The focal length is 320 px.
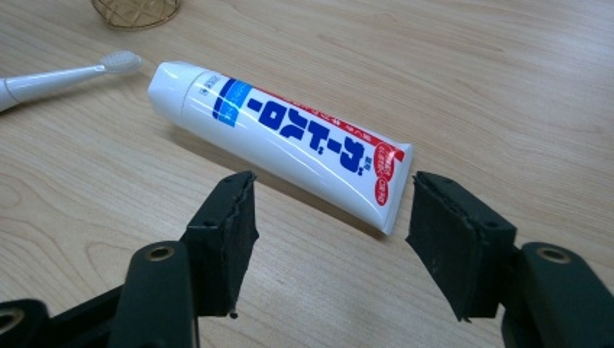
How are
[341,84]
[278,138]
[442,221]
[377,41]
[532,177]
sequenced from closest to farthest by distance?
1. [442,221]
2. [278,138]
3. [532,177]
4. [341,84]
5. [377,41]

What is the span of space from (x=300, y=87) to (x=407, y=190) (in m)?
0.107

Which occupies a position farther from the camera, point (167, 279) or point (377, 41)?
point (377, 41)

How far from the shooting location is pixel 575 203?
0.584 ft

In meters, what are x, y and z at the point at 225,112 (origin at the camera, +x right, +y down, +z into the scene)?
(-0.043, -0.033, 0.168)

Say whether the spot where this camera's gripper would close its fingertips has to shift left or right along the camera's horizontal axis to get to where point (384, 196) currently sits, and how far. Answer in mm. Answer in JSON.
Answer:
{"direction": "right", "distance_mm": 31}

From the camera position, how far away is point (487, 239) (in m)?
0.067

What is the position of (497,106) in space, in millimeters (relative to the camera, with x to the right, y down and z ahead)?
(135, -47, 221)

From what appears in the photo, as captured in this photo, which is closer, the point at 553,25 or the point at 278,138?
the point at 278,138

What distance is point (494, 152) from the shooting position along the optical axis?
0.198 metres

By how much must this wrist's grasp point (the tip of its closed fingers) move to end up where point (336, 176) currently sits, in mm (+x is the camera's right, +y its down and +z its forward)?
(7, -5, 50)

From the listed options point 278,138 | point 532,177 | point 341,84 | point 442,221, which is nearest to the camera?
point 442,221

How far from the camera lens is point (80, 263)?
15.5cm

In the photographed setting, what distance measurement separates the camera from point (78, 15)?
27.9 cm

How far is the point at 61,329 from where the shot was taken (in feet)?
0.200

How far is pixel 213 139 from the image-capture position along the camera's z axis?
0.583 ft

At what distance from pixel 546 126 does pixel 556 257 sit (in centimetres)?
19.0

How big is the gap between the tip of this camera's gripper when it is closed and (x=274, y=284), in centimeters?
6.5

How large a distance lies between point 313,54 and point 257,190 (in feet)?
0.432

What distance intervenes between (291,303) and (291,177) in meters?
0.063

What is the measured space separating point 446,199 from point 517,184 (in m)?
0.135

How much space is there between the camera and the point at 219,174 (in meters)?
0.186

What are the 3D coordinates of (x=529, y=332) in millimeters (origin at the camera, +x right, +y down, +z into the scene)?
(44, 31, 62)

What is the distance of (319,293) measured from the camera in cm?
14.9

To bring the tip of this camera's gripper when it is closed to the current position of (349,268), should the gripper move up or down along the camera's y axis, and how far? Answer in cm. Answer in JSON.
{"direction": "down", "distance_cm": 4.0}

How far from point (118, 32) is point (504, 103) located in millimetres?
313
